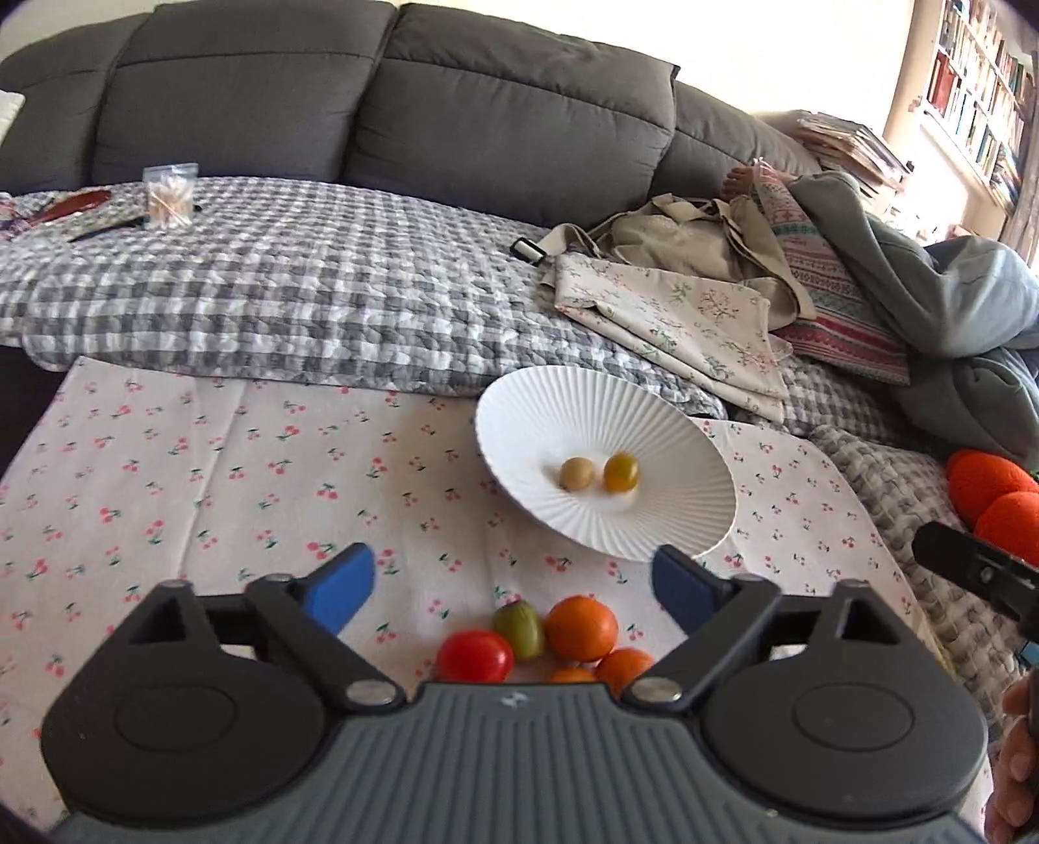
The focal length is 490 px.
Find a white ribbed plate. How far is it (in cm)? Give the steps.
Position in the image: (539, 417)
Edges: (482, 395), (729, 531)
Span in the image = √((729 − 482)² + (531 − 395)²) = 282 px
True span ≈ 21.3 cm
Distance = focal length × true span ÷ span in the image = 490 × 21.3 ÷ 282 = 37.0 cm
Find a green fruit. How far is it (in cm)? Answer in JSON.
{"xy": [517, 622], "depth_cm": 24.9}
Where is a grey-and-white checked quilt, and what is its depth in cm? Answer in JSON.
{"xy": [312, 282], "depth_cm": 40.0}
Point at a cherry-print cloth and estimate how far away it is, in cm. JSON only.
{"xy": [146, 479], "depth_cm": 26.5}
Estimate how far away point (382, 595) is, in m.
0.26
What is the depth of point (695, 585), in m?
0.11
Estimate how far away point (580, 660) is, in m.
0.24
